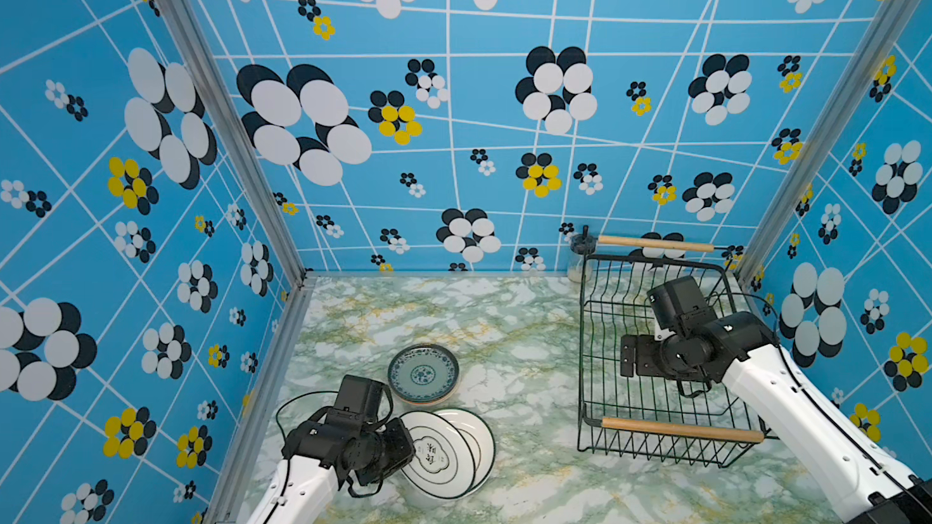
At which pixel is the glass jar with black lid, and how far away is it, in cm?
(582, 245), 115.6 cm
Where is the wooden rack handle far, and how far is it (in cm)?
(647, 242), 101.5 cm
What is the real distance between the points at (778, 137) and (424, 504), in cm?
102.8
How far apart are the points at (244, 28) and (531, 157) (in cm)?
57.7
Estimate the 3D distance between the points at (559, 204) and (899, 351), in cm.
70.2
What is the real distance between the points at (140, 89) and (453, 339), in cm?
71.3
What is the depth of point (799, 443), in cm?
47.6
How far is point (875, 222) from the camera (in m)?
0.846
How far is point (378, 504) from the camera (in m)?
0.861
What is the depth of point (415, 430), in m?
0.869
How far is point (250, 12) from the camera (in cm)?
79.8
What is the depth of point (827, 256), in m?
0.986
